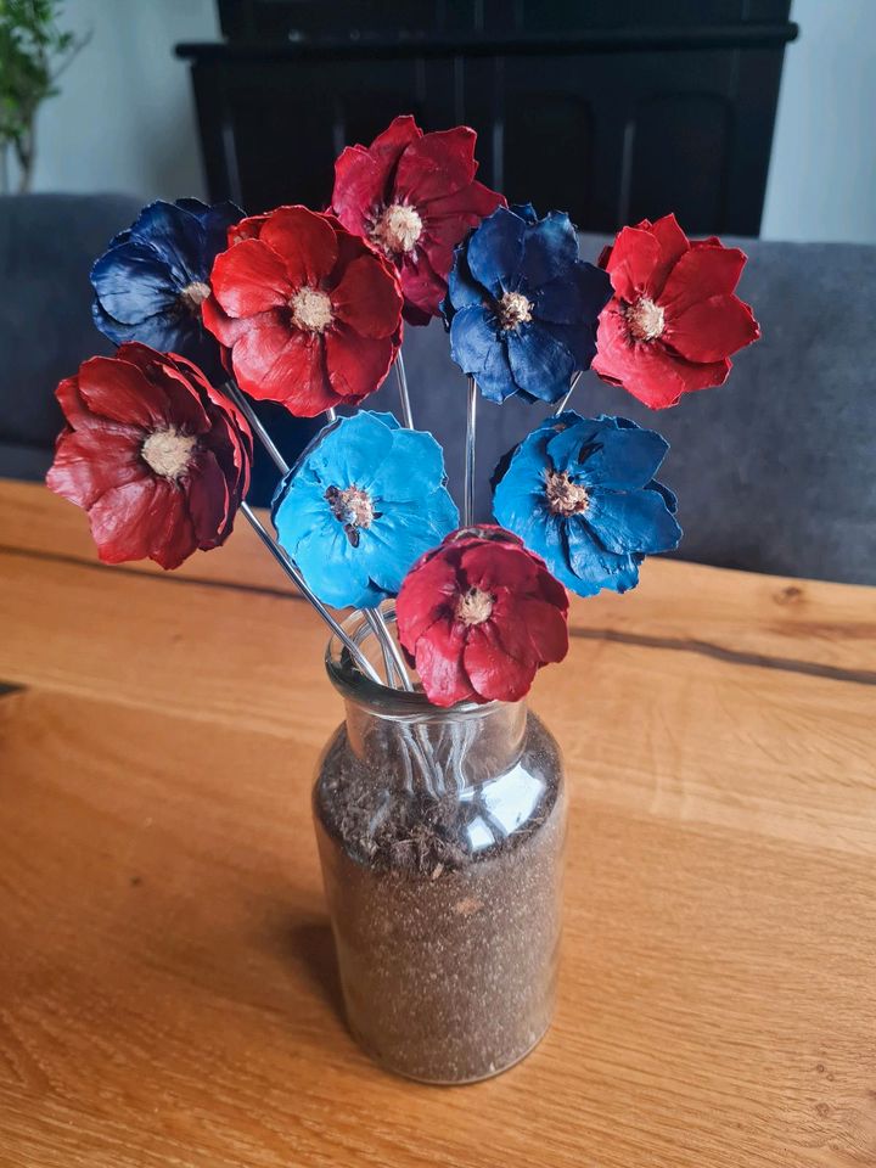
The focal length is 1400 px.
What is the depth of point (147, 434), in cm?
44.3
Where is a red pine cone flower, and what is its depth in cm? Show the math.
Position in the image: (151, 455)
Edge pixels: (107, 358), (190, 552)
Apparent size = √((190 − 107)² + (552 − 358)²) = 211 px
Physical size ≈ 6.7 cm
Depth = focal length × physical size ÷ apparent size = 1400 × 6.7 ÷ 211 = 44.5 cm
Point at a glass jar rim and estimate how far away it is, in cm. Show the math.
Position in the image: (381, 691)
Edge pixels: (327, 647), (483, 716)
Apparent size = √((483 − 327)² + (716 − 647)²) = 171 px
Physical size ≈ 6.0 cm
Depth = focal length × physical size ÷ apparent size = 1400 × 6.0 ÷ 171 = 49.1 cm
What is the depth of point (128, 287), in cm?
45.8
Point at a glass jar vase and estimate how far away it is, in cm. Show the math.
Position in the image: (442, 876)
Edge pixels: (358, 613), (467, 1081)
Apparent size = √((467 − 358)² + (1081 − 613)²) = 481 px
Physical size ≈ 18.4 cm
Depth = focal length × physical size ÷ apparent size = 1400 × 18.4 ÷ 481 = 53.6 cm
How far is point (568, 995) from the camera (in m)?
0.602
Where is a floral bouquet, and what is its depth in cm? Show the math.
Position in the image: (398, 526)
Edge pixels: (361, 146), (478, 1073)
Apparent size = √((478 − 361)² + (1073 − 146)²) = 934 px
Physical size ≈ 30.0 cm
Depth = focal length × physical size ÷ apparent size = 1400 × 30.0 ÷ 934 = 45.0 cm
